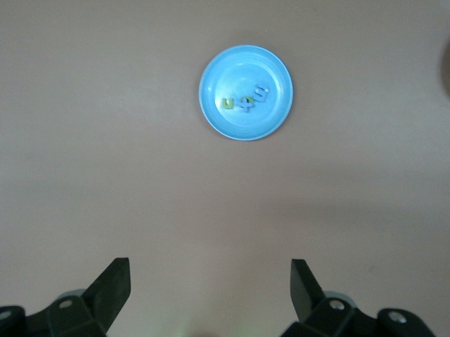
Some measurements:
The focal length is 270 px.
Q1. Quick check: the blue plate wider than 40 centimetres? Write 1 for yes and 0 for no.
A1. 0

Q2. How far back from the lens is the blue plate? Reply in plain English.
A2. The camera is 58.3 centimetres from the blue plate.

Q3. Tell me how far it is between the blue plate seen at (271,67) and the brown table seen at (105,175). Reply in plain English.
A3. They're about 46.1 centimetres apart.

